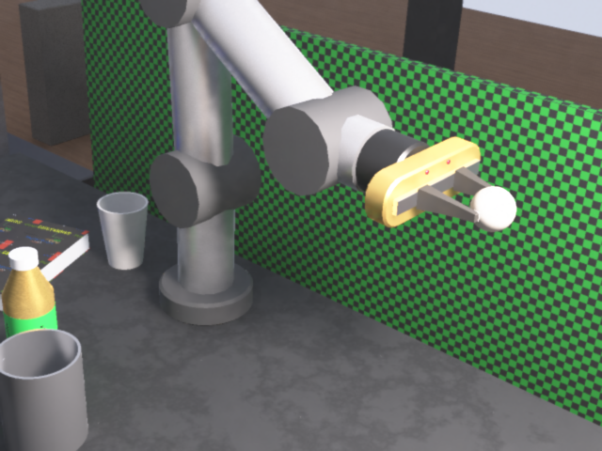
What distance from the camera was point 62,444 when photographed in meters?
0.915

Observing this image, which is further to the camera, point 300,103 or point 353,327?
point 353,327

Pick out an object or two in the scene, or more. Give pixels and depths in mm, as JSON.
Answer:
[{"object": "ball", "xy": [494, 209], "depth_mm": 801}]

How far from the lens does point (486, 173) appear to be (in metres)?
1.199

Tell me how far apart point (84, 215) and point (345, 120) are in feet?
2.146

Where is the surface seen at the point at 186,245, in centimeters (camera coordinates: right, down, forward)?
(-14.9, 2.6, 113.2)

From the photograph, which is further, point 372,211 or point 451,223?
point 451,223

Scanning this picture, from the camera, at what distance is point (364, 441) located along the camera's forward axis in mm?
968

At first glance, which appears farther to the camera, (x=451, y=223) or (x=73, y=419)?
(x=451, y=223)

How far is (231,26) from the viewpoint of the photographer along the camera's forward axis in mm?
956

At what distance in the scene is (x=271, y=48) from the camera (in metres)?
0.946

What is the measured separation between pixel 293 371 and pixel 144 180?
74.9 centimetres

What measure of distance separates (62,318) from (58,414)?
10.81 inches

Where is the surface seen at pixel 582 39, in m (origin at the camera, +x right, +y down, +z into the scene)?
(1.619, -1.068, 4.987)

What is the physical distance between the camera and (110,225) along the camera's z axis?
4.043 ft

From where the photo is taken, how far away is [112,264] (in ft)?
4.180

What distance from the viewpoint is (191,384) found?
1.042 metres

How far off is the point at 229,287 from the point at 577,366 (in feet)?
1.627
